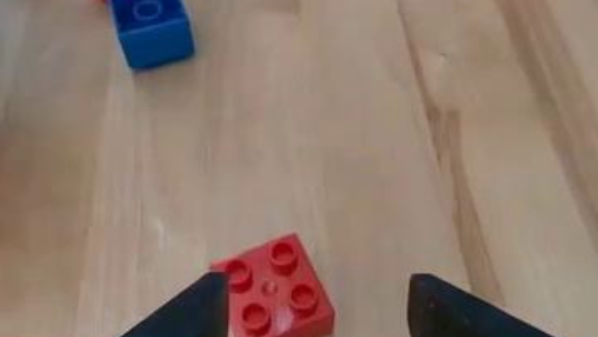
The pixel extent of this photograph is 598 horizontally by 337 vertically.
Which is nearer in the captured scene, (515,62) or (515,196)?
(515,196)

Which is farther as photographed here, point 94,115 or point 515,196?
point 94,115

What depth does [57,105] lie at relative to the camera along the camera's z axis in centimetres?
24.2

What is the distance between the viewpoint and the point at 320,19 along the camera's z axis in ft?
0.888

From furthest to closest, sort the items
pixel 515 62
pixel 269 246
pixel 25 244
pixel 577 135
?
pixel 515 62
pixel 577 135
pixel 25 244
pixel 269 246

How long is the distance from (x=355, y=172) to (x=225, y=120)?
6.1 cm

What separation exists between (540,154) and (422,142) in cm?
4.6

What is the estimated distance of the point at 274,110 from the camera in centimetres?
23.8

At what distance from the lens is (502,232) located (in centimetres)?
20.2

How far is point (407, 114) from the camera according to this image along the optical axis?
0.771ft

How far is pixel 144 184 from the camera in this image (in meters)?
0.217

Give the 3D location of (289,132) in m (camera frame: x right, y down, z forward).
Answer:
(-0.005, -0.015, 0.230)

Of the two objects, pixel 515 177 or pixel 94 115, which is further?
pixel 94 115

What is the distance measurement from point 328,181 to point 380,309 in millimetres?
56

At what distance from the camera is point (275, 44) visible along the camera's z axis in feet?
0.858

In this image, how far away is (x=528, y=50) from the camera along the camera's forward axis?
25.5 centimetres

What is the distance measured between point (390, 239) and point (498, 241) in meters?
0.039

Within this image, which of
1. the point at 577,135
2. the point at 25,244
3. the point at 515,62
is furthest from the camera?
the point at 515,62

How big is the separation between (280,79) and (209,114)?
37mm

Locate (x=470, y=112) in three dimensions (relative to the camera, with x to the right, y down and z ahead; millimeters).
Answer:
(72, -23, 235)

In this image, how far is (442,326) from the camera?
0.089 m

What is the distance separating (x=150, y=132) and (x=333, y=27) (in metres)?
0.102

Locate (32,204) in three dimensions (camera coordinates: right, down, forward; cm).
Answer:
(-10.8, 1.4, 21.2)
